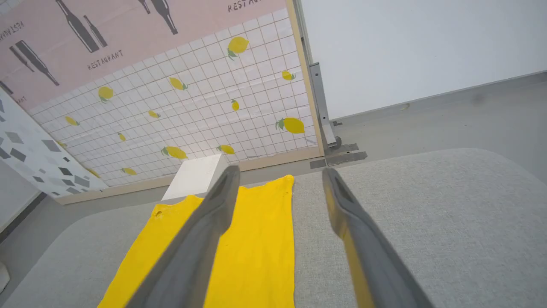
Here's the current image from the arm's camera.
Of pixel (250, 232) and pixel (423, 36), the more remote from the camera is pixel (423, 36).
Pixel (107, 61) is farther from the camera than pixel (348, 169) by 322 mm.
In the depth comparison of pixel (89, 126) and pixel (77, 52), the closer one is pixel (77, 52).
The 3D distance between pixel (77, 52) and pixel (423, 36) comes to 1315 mm.
From where the picture was taken, pixel (65, 179) is about 1213 mm away.
